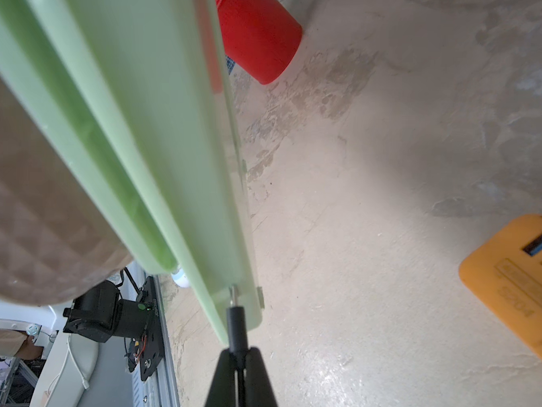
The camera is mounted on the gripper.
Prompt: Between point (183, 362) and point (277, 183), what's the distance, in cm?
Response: 28.5 cm

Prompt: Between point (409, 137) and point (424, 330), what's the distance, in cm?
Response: 14.9 cm

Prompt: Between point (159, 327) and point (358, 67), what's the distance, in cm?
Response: 49.8 cm

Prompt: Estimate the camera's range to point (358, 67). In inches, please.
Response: 13.2 in

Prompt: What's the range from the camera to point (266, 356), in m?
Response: 0.283 m

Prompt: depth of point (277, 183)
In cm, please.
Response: 37.2 cm

